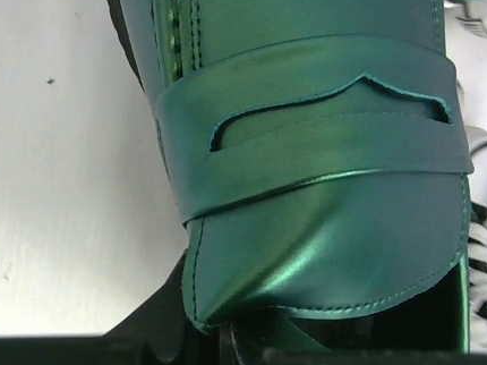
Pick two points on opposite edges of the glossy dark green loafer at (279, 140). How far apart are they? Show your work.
Physical size ≈ 7.4 cm
Endpoints: (160, 140), (464, 140)
Apparent size = 464 − 160 = 304 px
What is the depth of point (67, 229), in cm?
20.9
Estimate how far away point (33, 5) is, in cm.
17.4
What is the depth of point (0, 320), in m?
0.205
